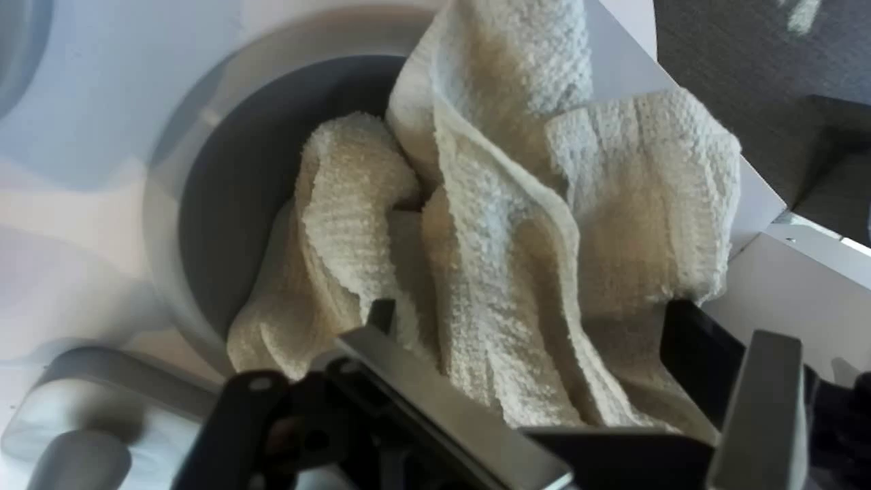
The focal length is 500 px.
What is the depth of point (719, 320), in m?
0.205
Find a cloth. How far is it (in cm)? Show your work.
Pixel: (576, 191)
Edge pixels: (296, 189), (728, 230)
Apparent size = sqrt((728 - 296)^2 + (230 - 189)^2) = 434 px
Actual size: about 13.5 cm
Distance from the camera = focal length * actual size / apparent size = 500 * 13.5 / 434 = 15.6 cm
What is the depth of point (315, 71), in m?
0.156
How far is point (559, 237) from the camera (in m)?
0.144
